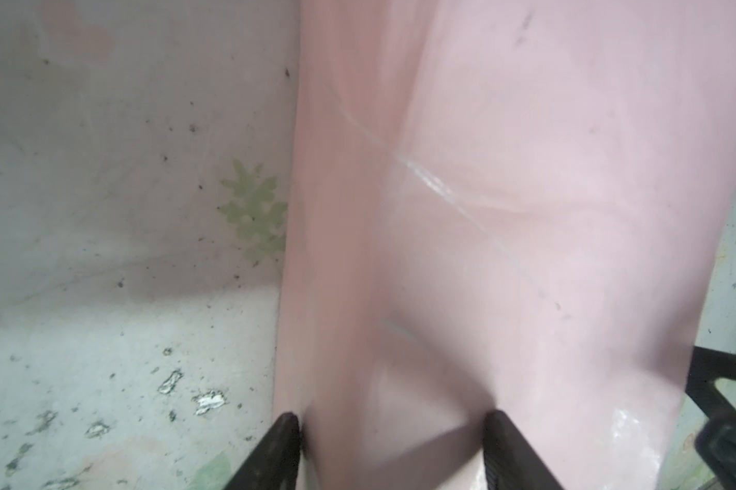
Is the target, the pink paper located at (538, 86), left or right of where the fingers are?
right

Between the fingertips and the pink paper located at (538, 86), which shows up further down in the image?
the fingertips

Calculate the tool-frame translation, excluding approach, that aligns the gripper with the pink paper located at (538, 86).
29 mm right and 82 mm up

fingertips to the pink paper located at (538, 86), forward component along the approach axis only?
around 10 mm

